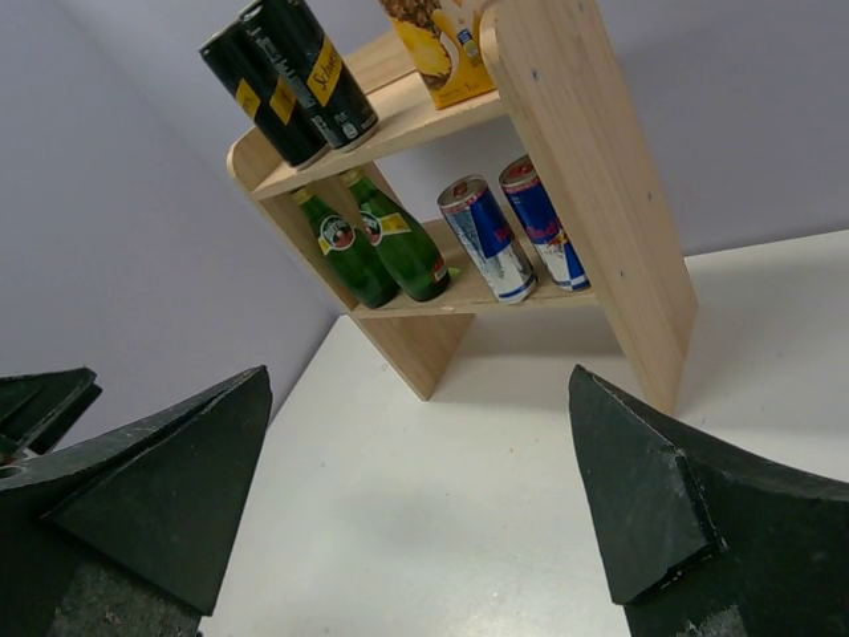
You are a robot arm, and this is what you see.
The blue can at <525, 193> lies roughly 14 inches from the fingertips.
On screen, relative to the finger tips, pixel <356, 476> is lower.
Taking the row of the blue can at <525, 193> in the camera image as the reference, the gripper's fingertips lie below it.
